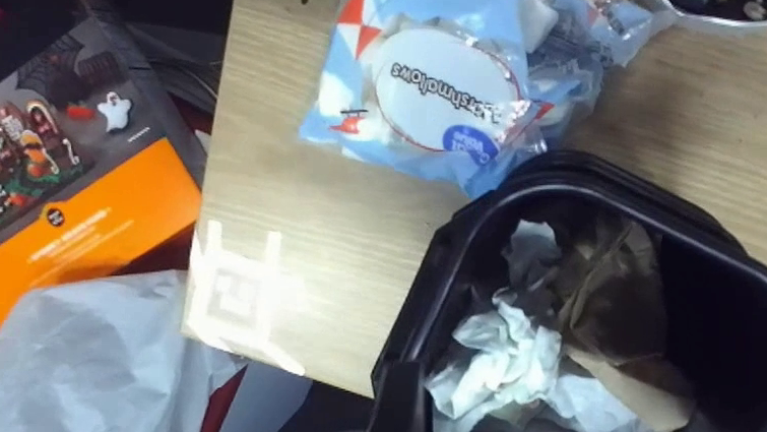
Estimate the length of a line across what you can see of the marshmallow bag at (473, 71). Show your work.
Real size ≈ 16.6 cm
Edges: (334, 27), (590, 108)
Apparent size = √((590 - 334)² + (108 - 27)²) = 269 px
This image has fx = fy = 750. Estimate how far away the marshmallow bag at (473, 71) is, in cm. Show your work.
Distance from the camera = focal length × real size / apparent size = 750 × 16.6 / 269 = 46.3 cm
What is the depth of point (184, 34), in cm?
109.9
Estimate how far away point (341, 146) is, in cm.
53.4
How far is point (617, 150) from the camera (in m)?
0.522
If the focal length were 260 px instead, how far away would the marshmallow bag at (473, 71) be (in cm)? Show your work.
Distance from the camera = focal length × real size / apparent size = 260 × 16.6 / 269 = 16.0 cm
